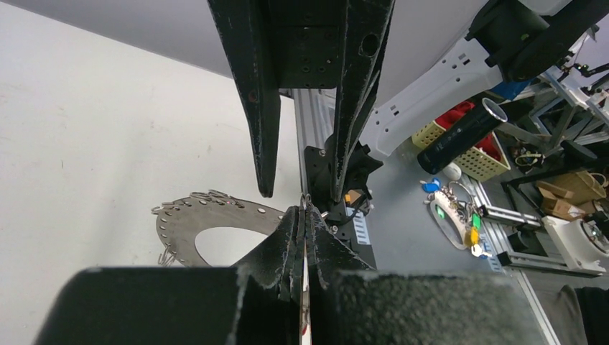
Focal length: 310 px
Q1. Should someone behind the camera, looking the same way, grab the black cylinder at (485, 116) with their right or left hand to avoid reaching across their body?
A1. right

Q2. Sweeping your eyes across from the left edge, would the black cylinder at (485, 116) be seen after or before the midpoint?
A2. after

